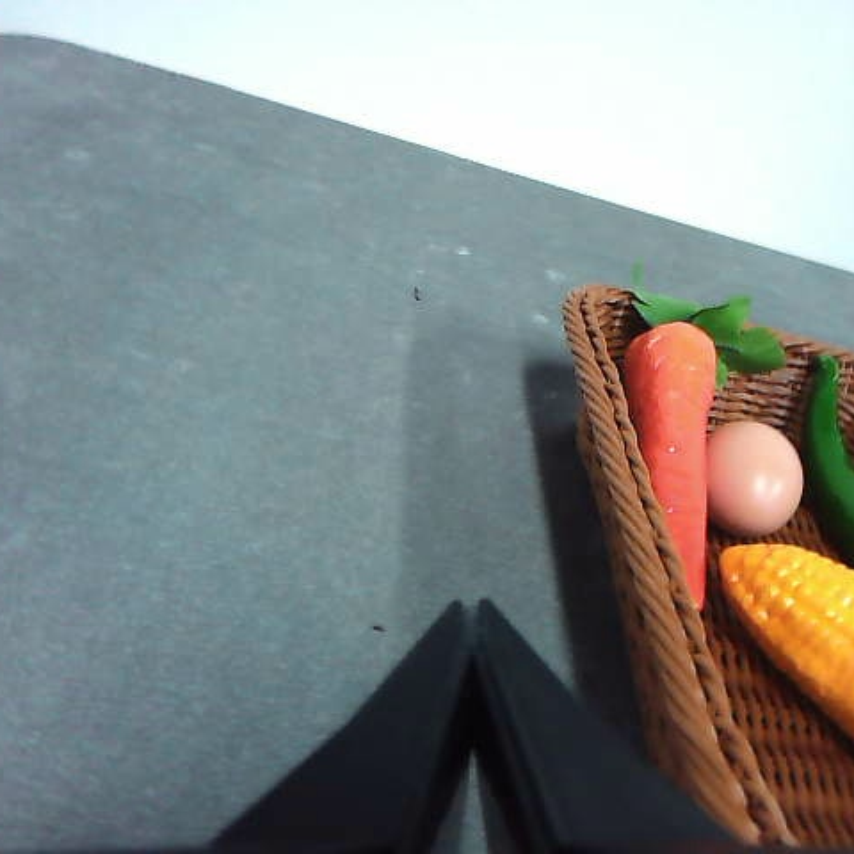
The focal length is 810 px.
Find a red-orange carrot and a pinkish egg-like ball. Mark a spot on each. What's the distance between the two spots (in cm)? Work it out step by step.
Red-orange carrot: pixel (669, 360), depth ≈ 35.2 cm
Pinkish egg-like ball: pixel (753, 461), depth ≈ 33.2 cm
Difference across the image ≈ 5.2 cm
Depth difference = 35.2 - 33.2 = 2.0 cm
Total distance = sqrt(difference across the image^2 + depth difference^2) = sqrt(5.2^2 + 2.0^2) = 5.6 cm
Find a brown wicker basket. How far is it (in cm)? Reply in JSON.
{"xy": [733, 733], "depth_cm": 19.3}
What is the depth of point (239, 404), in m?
0.343
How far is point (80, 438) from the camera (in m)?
0.298
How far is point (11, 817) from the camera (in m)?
0.191
